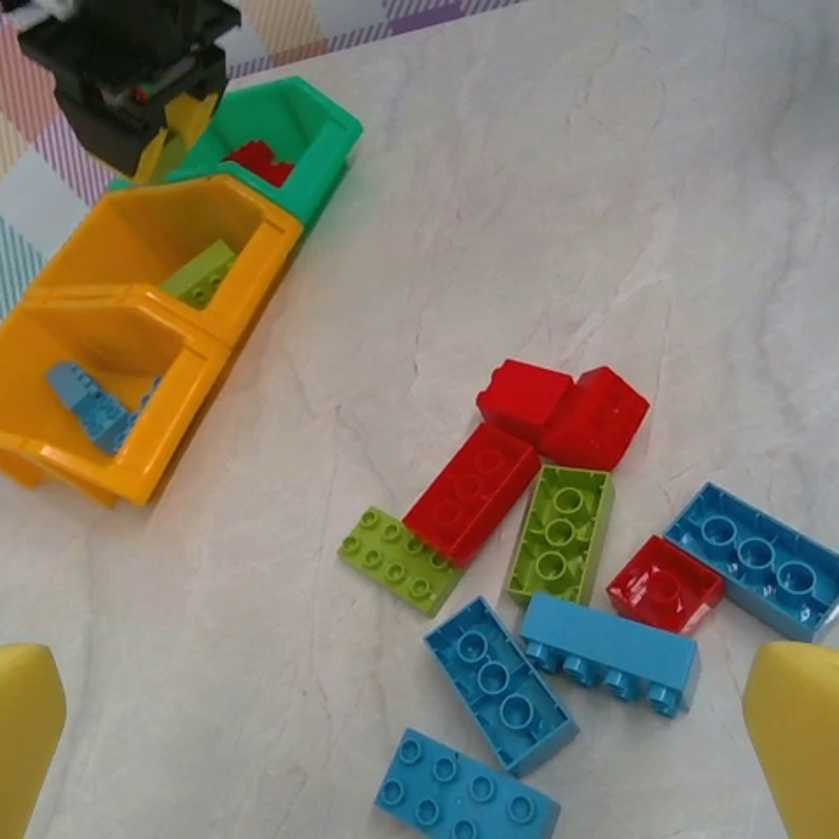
**Question:** In the camera image, which way does the gripper travel when it goes straight from the blue brick near (525,724) over to the lime green brick near (381,549): right or left?
**Answer:** left

**Question:** Which way, right or left, should the view swing so the shot moves off the blue brick near (525,724) and onto the lime green brick near (381,549)?
**Answer:** left

